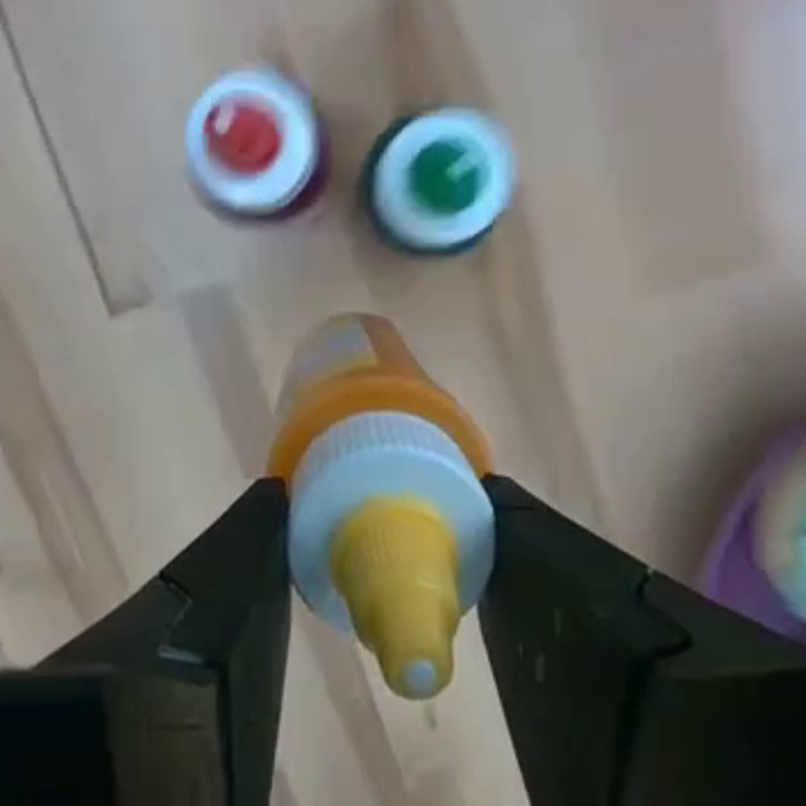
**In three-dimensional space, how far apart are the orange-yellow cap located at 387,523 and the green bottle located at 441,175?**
8.9 centimeters

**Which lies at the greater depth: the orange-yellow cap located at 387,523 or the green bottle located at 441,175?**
The green bottle

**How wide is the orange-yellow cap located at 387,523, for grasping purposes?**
1.2 centimeters

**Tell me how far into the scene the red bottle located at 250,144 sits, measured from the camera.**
15.1 centimeters

